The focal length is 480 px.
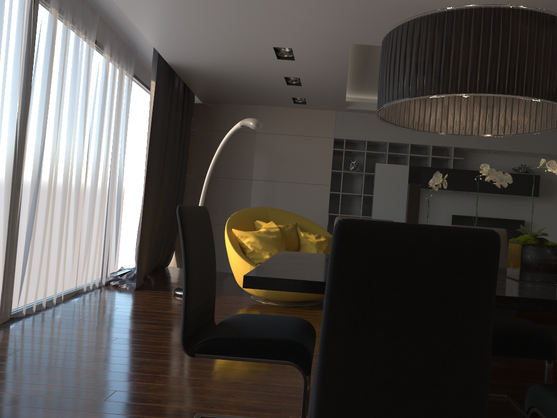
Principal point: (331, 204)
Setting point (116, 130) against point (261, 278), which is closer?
point (261, 278)

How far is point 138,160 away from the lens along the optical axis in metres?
6.35

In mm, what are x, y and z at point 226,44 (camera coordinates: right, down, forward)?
(-991, -1511, 4541)

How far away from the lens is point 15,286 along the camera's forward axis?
11.6 feet

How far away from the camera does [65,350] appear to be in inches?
117

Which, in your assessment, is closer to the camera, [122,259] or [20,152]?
[20,152]

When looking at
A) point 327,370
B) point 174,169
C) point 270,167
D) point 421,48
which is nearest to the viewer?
point 327,370

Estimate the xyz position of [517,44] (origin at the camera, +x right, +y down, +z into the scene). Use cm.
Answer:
(63, -54, 161)

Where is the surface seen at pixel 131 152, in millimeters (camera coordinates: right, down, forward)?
(-2518, -652, 6050)

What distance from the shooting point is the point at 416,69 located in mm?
1730

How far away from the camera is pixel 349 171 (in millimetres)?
7034

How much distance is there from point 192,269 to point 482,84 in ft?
4.11

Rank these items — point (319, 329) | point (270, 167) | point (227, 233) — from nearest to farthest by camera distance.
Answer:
1. point (319, 329)
2. point (227, 233)
3. point (270, 167)

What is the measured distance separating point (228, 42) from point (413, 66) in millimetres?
3177

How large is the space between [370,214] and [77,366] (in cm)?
514

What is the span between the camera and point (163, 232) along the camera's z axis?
6.39 meters

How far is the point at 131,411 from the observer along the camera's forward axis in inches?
86.6

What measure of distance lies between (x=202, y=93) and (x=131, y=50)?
121 cm

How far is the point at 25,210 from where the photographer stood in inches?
141

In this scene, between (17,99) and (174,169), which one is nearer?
(17,99)

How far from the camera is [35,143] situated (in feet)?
11.9

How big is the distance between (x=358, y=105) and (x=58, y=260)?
4.30 m

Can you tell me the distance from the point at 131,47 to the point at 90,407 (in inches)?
172
